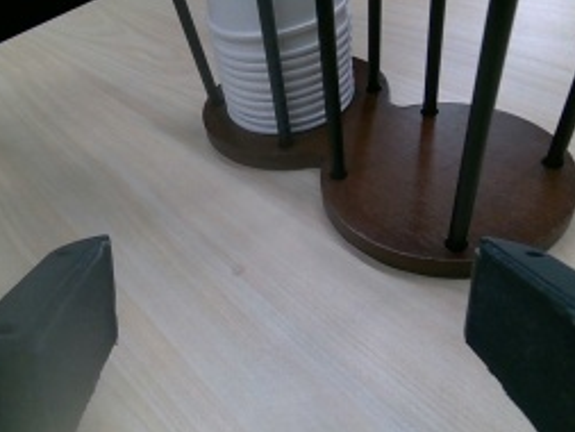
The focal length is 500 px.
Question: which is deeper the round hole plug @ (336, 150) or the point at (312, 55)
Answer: no round hole plug in view

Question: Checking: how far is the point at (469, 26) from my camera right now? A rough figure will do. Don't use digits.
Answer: three hundred forty-three millimetres

